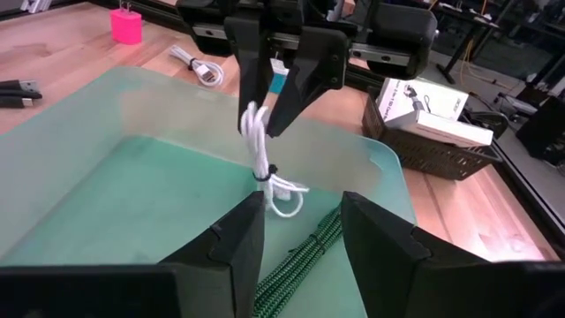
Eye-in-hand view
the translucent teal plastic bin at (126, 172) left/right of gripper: left
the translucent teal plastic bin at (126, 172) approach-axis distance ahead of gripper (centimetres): 12.8
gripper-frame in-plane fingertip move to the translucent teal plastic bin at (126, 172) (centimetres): left 14.2 / down 4.3
